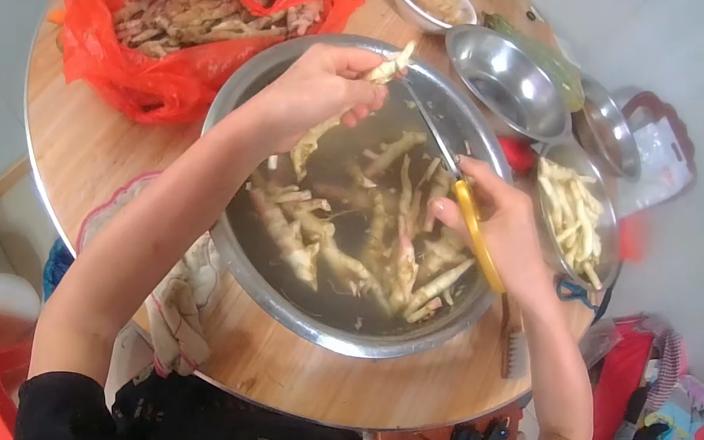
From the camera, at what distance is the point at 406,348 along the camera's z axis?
1.079 feet

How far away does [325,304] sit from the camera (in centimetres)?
34.8

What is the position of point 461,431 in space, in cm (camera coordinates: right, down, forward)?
(28.2, 50.5, 75.8)

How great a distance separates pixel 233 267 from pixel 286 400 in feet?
0.603

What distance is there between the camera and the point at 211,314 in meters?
0.369

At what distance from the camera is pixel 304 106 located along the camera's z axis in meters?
0.264

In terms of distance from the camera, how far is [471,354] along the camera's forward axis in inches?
18.76

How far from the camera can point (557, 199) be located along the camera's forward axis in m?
0.541

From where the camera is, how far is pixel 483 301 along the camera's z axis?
1.246 feet

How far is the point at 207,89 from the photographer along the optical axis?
375 millimetres

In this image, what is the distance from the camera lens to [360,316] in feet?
1.160

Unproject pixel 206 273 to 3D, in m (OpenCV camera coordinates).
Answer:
(-0.155, 0.059, 0.373)

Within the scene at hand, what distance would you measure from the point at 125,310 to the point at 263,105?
0.645ft

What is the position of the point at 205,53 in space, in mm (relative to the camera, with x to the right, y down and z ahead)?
(-162, -190, 364)
